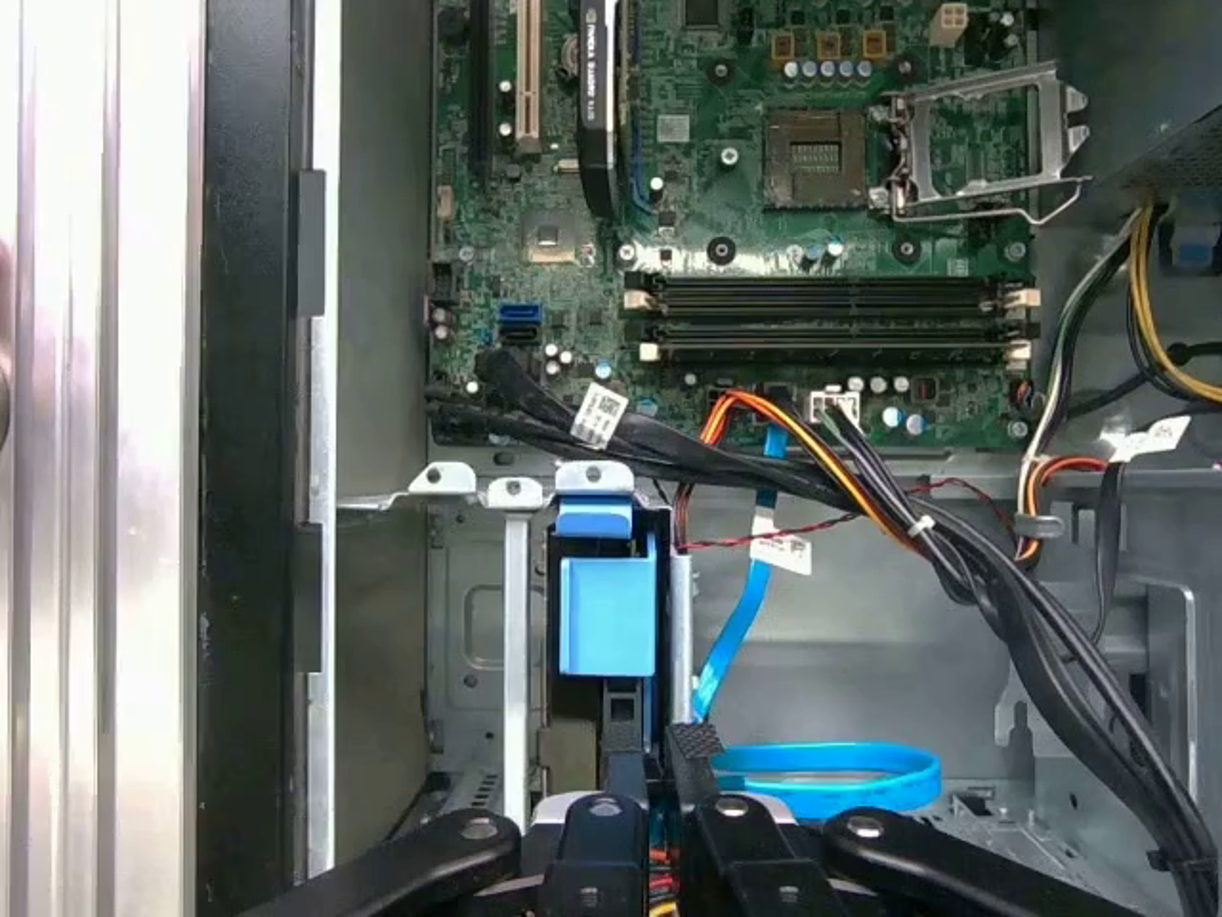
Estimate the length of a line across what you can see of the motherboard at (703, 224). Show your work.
Real span ≈ 24.2 cm
Edges: (432, 224), (1030, 224)
Span in pixels = 1030 - 432 = 598 px
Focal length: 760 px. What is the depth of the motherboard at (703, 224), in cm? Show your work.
Distance from the camera = focal length * real span / span in pixels = 760 * 24.2 / 598 = 30.8 cm
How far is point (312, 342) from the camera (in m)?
0.162
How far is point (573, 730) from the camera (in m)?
0.173
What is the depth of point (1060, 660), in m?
0.209
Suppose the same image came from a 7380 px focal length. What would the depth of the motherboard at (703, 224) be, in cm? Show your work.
Distance from the camera = focal length * real span / span in pixels = 7380 * 24.2 / 598 = 298.7 cm
